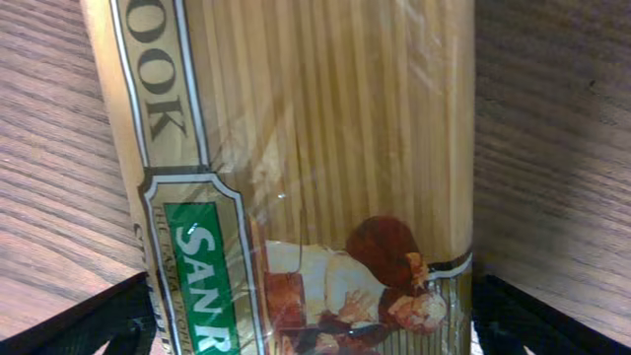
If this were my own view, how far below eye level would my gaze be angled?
76 deg

